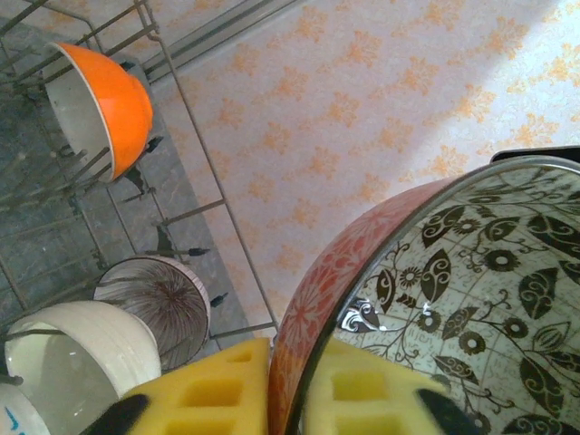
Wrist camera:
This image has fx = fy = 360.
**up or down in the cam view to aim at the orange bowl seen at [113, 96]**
up

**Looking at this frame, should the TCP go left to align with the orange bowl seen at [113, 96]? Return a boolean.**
true

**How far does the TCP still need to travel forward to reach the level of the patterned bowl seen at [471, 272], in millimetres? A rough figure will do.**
roughly 48 mm

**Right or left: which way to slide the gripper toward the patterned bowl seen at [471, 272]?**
right

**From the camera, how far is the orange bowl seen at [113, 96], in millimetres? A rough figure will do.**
roughly 280 mm

